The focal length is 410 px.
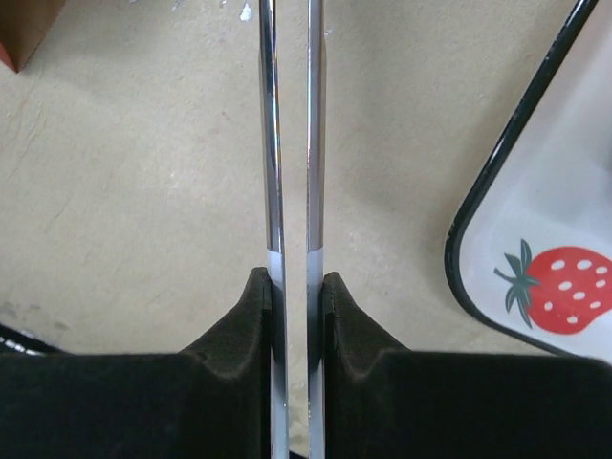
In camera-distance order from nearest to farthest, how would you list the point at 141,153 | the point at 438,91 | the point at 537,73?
the point at 537,73 < the point at 438,91 < the point at 141,153

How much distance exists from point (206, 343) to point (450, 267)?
0.474ft

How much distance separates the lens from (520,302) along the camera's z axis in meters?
0.208

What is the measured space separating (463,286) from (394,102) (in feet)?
0.307

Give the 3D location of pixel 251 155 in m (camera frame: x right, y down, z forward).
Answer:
(-0.027, -0.037, 0.207)

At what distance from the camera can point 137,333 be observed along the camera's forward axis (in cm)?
25.3

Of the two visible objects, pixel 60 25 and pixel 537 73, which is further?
pixel 60 25

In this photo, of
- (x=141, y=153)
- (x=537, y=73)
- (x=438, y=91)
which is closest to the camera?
(x=537, y=73)

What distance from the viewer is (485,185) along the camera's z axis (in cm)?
18.1

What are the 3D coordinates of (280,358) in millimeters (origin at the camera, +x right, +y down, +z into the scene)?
(-7, 34, 109)

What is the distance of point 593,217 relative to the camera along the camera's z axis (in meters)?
0.195

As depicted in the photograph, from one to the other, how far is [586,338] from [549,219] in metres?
0.068

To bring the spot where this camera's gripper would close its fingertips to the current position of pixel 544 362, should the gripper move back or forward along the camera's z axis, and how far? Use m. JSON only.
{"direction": "back", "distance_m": 0.115}

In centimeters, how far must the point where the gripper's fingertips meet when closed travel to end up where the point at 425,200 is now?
8.8

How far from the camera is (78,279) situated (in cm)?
24.5

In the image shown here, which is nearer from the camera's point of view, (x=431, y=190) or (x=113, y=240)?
(x=431, y=190)

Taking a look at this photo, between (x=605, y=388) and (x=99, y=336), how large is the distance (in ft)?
0.913

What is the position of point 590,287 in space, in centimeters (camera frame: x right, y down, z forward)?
(14.4, 2.9, 20.6)

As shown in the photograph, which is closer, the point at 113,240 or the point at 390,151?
the point at 390,151

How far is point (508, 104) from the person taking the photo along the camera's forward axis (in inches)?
7.31

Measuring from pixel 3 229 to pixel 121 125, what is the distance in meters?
0.103

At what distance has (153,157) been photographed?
0.214m

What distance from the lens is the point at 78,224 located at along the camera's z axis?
0.232m

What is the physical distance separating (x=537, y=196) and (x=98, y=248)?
0.768 ft

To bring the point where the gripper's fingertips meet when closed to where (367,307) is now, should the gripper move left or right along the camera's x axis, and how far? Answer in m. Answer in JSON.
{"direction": "right", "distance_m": 0.036}

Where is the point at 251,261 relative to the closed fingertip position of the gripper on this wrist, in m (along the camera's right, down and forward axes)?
(-0.028, 0.000, 0.079)

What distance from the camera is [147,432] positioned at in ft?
0.101
